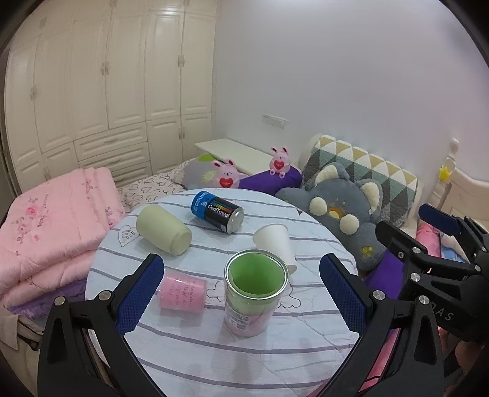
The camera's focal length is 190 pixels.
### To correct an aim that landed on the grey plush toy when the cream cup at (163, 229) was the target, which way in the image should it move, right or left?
left

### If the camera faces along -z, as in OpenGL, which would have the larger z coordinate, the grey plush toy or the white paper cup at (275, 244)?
the white paper cup

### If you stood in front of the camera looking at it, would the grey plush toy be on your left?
yes

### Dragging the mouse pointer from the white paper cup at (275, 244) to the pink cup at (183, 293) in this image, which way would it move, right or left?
left

